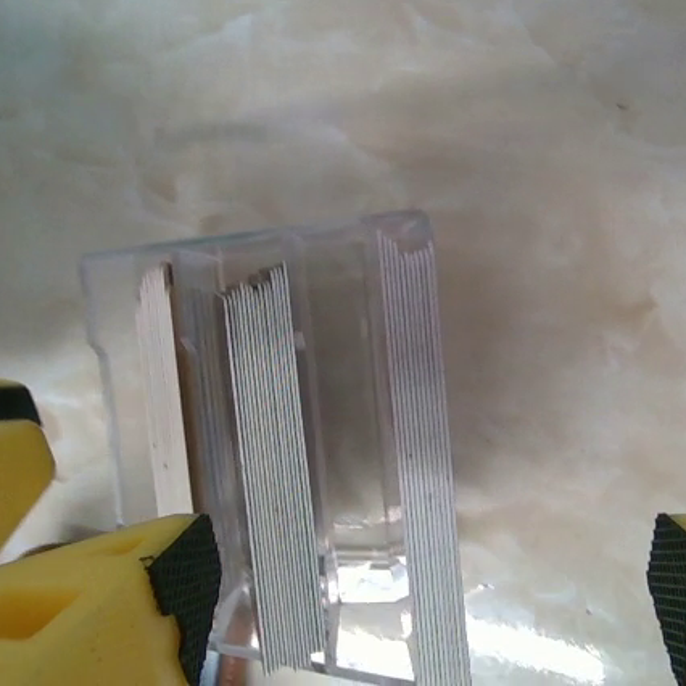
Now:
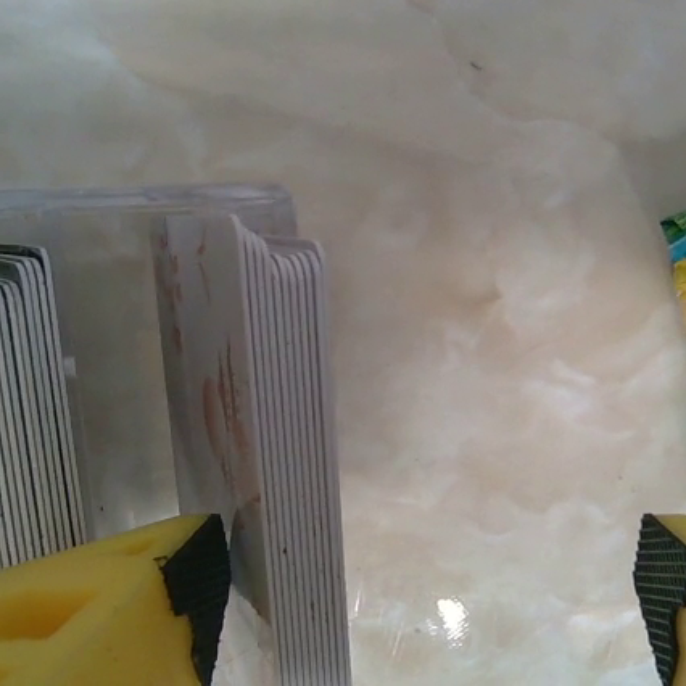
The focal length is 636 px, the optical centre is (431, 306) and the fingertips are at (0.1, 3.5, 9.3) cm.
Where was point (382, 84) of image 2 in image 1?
[541, 132]
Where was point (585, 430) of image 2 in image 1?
out of view
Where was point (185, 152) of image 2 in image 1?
[394, 201]
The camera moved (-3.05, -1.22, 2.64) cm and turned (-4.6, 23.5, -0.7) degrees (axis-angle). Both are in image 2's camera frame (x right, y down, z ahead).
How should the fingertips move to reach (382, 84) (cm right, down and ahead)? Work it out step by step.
Match in image 1: (541, 132)
Lens distortion: small
Corrected for the turn = (541, 132) rotated by (4.6, -23.5, 0.7) degrees = (278, 72)
Shift in x = 278 - 382 = -104 px
Pixels from centre = 278 - 431 = -153 px
Depth = (focal length * move right - pixels from centre * move ahead) / shift = (636 * (-3.05) - (-153) * 2.64) / (-104) = (-1939.8 - (-403.92)) / (-104) = -1535.88 / (-104) = 14.8 cm
Right of the camera = (x - centre x) * depth / focal length = (382 - 431) * 14.8 / 636 = -1.1 cm
Down from the camera = (y - centre y) * depth / focal length = (84 - 306) * 14.8 / 636 = -5.2 cm
Offset = (right, down, depth) - fingertips = (-1.1, -5.2, 14.8) - (0.1, 3.5, 9.3) = (-1.2, -8.7, 5.5) cm
Between the fingers? no
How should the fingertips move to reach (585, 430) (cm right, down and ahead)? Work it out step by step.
Match in image 1: out of view, so can't triangulate
Depth: about 17.2 cm
Right of the camera = (x - centre x) * depth / focal length = (585 - 431) * 17.2 / 636 = 4.2 cm
Down from the camera = (y - centre y) * depth / focal length = (430 - 306) * 17.2 / 636 = 3.4 cm
Offset = (right, down, depth) - fingertips = (4.2, 3.4, 17.2) - (0.1, 3.5, 9.3) = (4.1, -0.1, 7.9) cm
Between the fingers? no
